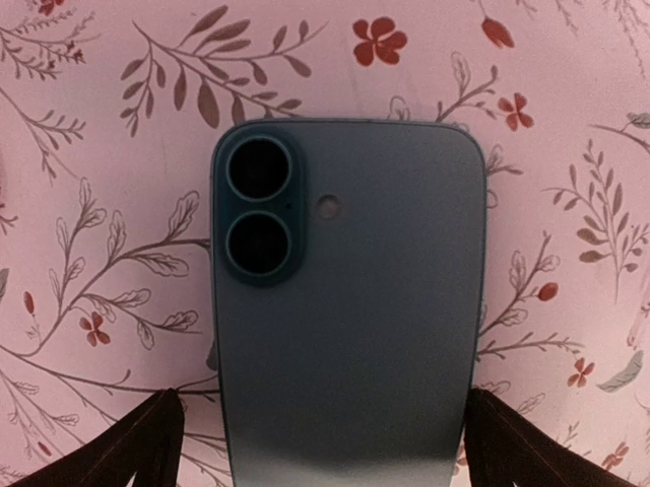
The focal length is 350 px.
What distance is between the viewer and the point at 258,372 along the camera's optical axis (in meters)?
0.09

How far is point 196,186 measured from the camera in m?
0.09

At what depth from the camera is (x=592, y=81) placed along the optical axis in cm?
8.6

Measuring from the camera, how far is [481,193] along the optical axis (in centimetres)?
8.5

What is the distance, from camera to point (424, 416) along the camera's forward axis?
0.09m

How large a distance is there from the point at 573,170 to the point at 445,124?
47mm

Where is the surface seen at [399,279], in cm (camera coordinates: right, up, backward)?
(2.0, -1.0, -8.6)

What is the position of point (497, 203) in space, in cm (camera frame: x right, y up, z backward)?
(5.0, 1.0, -9.0)

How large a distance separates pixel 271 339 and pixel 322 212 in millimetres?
35

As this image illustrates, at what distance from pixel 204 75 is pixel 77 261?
0.230 feet

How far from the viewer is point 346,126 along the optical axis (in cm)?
8.3

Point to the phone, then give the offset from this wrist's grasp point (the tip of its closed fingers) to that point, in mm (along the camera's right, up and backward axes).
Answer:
(350, 325), offset (7, 30, 8)

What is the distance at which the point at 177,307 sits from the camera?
0.304 ft

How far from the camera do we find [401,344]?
87 mm
